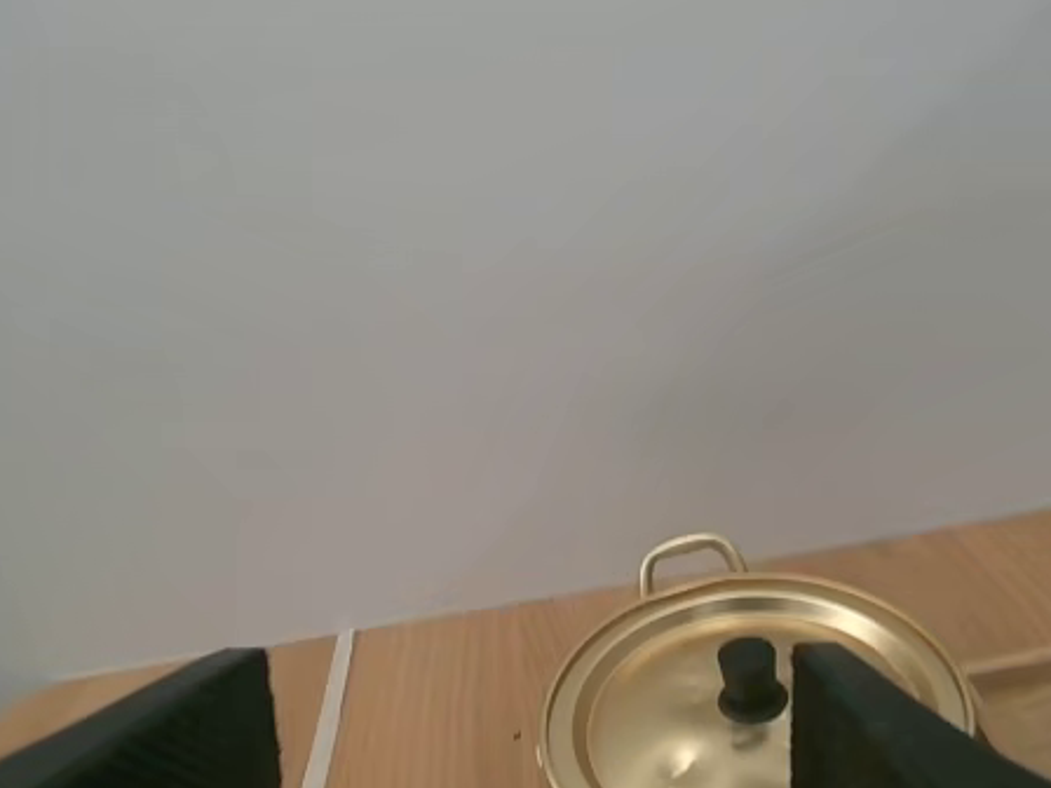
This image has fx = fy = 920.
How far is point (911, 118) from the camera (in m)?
0.461
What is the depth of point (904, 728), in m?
0.089
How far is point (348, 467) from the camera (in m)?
0.516
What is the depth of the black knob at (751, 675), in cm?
35.1
